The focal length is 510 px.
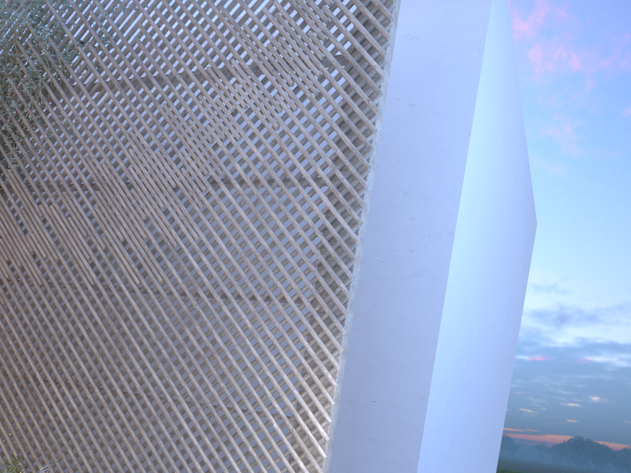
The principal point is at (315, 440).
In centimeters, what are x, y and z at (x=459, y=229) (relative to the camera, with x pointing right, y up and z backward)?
(112, 164, -395)

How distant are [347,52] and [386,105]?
43.4 inches

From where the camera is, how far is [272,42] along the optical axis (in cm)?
334

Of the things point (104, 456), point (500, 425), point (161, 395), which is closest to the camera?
point (104, 456)

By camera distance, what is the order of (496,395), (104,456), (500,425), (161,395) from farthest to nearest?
1. (500,425)
2. (496,395)
3. (161,395)
4. (104,456)

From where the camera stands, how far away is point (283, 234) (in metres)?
3.35

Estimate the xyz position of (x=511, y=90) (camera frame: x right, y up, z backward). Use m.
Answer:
(1.88, 3.36, -4.87)

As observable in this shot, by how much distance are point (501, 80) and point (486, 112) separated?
624 mm

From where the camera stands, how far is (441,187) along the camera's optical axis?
3.91m

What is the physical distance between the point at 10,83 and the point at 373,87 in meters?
3.15

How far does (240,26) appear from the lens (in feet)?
11.5

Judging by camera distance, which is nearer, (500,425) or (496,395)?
(496,395)

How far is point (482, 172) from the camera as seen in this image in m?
4.35

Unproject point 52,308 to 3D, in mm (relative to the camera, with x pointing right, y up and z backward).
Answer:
(-2065, 1036, -3975)

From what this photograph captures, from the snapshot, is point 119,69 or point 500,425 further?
point 500,425

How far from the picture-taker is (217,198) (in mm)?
3454

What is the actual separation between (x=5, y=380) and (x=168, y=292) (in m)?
1.64

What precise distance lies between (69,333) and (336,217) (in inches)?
154

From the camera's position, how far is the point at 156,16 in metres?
3.74

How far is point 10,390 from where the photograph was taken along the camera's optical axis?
161 inches

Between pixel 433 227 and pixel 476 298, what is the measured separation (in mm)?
1181

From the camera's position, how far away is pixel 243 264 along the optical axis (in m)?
4.72
